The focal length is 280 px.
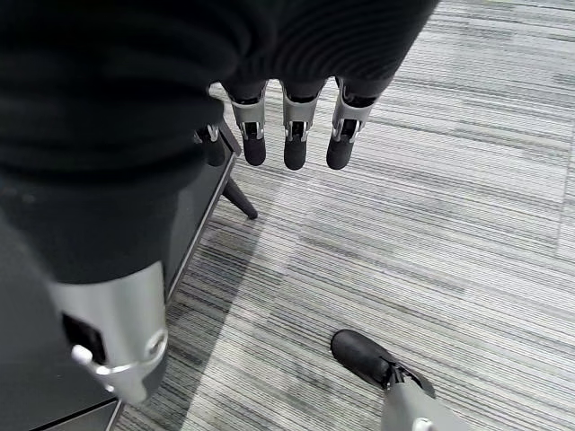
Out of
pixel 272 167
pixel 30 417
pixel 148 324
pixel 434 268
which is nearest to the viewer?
pixel 148 324

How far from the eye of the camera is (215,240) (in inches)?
26.70

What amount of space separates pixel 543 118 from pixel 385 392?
2.129 ft

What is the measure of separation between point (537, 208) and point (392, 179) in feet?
0.89

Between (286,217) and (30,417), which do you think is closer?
(30,417)

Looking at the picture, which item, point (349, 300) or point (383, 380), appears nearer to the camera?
point (383, 380)

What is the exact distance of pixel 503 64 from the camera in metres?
0.66

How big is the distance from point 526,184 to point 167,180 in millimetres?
733

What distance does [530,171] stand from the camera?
0.57 m

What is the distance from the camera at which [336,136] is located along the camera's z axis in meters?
0.15

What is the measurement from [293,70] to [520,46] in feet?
2.97

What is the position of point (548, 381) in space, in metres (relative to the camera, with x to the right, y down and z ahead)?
(0.454, 0.253, 0.464)

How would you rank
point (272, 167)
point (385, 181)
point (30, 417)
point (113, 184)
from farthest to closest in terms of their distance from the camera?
point (272, 167)
point (385, 181)
point (30, 417)
point (113, 184)

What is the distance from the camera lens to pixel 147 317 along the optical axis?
74mm

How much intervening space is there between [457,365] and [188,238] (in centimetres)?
50.6

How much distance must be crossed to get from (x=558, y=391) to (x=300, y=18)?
683mm

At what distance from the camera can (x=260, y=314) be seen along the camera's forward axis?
0.60 metres

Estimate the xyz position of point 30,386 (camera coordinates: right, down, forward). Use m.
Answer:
(-0.219, 0.142, 0.254)

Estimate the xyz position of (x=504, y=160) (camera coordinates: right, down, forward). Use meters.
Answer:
(0.476, -0.141, 0.590)

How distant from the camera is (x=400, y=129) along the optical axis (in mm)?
661

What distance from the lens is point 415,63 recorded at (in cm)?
70.7

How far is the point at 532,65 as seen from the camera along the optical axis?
64.0cm

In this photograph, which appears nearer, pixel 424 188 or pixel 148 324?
pixel 148 324
